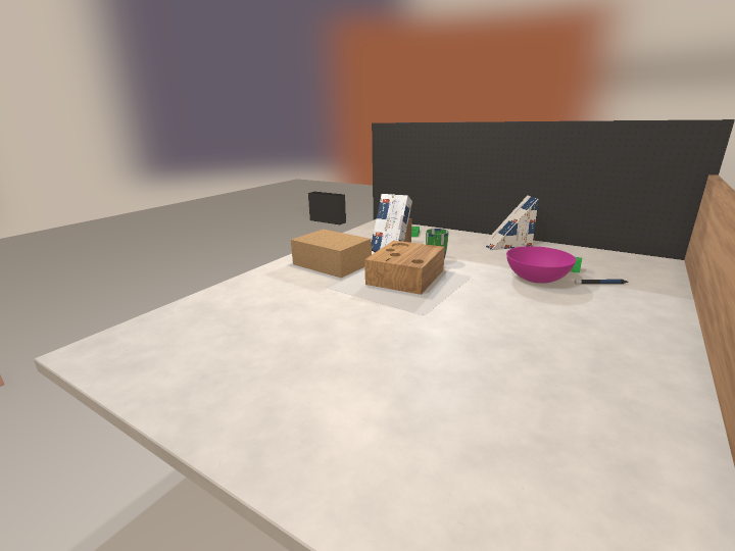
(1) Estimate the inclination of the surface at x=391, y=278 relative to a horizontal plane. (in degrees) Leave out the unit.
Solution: 90
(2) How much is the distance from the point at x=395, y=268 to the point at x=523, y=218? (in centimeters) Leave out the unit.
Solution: 52.7
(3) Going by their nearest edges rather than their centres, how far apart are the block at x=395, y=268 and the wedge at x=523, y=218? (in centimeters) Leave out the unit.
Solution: 24.8
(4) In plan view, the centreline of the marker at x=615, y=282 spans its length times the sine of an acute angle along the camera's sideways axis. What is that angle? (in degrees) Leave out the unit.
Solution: 87
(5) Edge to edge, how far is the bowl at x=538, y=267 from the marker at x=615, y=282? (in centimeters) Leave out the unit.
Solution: 2.5
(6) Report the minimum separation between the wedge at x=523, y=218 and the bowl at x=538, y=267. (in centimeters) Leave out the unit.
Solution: 16.3
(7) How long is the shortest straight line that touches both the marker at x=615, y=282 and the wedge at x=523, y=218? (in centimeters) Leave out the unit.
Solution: 29.5
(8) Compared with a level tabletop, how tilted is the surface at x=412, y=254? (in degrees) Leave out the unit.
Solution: 1
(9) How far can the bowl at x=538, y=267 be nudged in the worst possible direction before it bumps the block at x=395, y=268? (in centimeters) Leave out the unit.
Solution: 16.0
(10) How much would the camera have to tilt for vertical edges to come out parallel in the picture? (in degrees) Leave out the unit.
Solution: 22
